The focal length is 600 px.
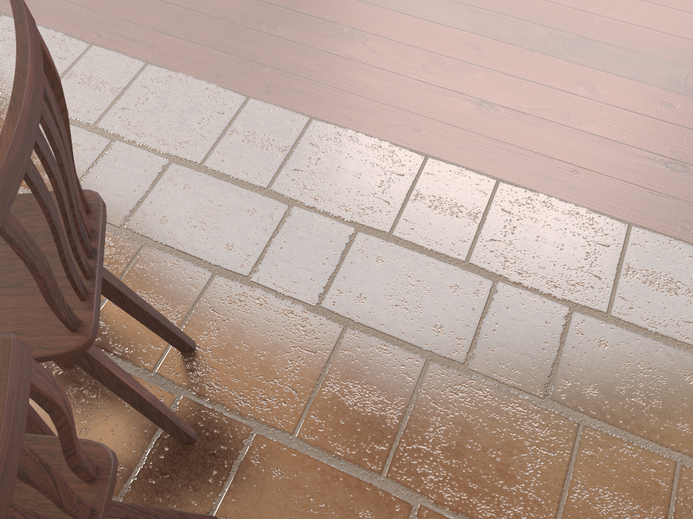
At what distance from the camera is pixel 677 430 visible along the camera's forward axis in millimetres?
1896

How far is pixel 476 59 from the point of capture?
2.72 metres

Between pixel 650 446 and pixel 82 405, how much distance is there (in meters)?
1.80

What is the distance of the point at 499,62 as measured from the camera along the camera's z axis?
2711 mm

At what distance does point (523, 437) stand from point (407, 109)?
141 centimetres

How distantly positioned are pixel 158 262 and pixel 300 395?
0.73 meters

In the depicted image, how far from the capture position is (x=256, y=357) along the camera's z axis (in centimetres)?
201

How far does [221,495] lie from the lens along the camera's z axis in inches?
70.9

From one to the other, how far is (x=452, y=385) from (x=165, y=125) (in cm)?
158

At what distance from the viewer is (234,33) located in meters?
2.80

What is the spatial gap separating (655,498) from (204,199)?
1.84 m

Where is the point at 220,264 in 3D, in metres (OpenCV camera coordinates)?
(-0.46, 0.02, 2.19)

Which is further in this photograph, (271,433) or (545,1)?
(545,1)

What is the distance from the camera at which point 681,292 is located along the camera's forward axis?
214 centimetres

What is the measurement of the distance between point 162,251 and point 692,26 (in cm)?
263

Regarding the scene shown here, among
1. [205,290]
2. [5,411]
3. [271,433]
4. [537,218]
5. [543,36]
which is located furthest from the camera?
[543,36]

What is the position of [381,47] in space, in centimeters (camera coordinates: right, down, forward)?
(16, -97, 276)

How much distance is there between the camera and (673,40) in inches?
110

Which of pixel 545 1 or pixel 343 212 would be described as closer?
pixel 343 212

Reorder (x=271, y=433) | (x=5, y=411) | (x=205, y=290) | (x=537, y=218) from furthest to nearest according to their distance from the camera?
(x=537, y=218)
(x=205, y=290)
(x=271, y=433)
(x=5, y=411)

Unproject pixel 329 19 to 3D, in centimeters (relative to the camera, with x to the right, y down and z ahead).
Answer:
(-8, -114, 285)

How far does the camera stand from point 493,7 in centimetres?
290
